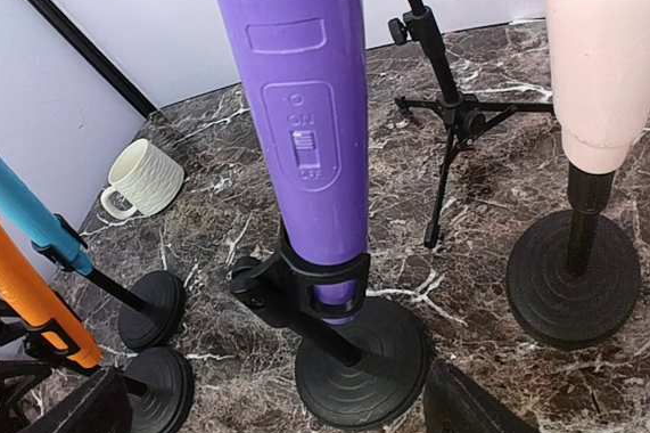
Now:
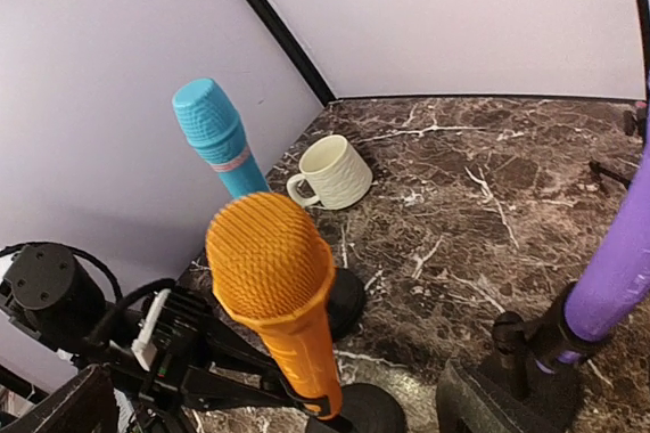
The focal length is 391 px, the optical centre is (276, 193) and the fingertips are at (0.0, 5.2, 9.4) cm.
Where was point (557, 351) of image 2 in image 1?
[308, 290]
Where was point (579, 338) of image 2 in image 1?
[317, 265]
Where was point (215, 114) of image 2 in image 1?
out of view
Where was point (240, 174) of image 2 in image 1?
out of view
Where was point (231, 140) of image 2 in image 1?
out of view
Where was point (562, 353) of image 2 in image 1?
[317, 291]
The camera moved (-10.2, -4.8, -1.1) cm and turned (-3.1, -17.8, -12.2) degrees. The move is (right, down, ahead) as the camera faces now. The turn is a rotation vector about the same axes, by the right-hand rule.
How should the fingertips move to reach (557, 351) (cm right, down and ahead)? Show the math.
Match in image 1: (308, 290)
Lens distortion: too large to triangulate
Estimated depth ≈ 16.3 cm
Right of the camera ≈ 15.4 cm
Down from the camera ≈ 8.7 cm
Offset = (right, down, depth) - fingertips = (15.4, 8.7, 16.3) - (0.0, 5.2, 9.4) = (15.4, 3.5, 6.9) cm
Would the fingertips close on that exact spot? no
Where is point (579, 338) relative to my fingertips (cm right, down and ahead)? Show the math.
Match in image 1: (317, 265)
Lens distortion: too large to triangulate
Estimated depth ≈ 14.9 cm
Right of the camera ≈ 15.6 cm
Down from the camera ≈ 7.5 cm
Offset = (right, down, depth) - fingertips = (15.6, 7.5, 14.9) - (0.0, 5.2, 9.4) = (15.6, 2.3, 5.5) cm
Would the fingertips close on that exact spot? no
